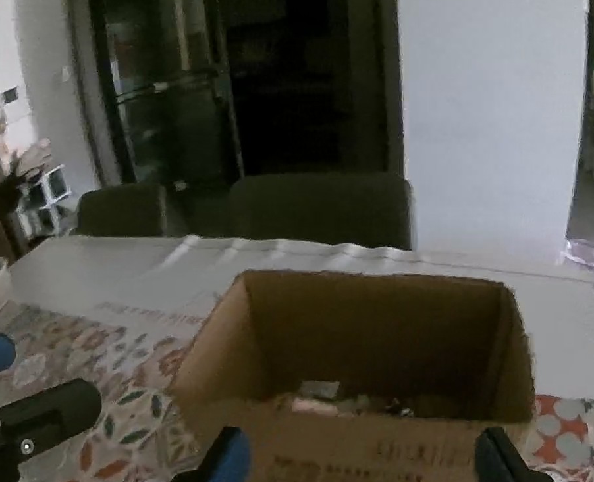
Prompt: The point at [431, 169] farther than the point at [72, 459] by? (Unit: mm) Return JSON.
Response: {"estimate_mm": 952}

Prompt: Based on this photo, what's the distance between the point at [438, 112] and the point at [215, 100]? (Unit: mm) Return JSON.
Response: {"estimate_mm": 919}

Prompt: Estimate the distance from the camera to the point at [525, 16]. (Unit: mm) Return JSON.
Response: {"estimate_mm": 967}

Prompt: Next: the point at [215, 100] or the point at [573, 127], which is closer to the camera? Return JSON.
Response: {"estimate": "point at [573, 127]"}

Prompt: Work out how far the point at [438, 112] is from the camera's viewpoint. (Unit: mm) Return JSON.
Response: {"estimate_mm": 1220}

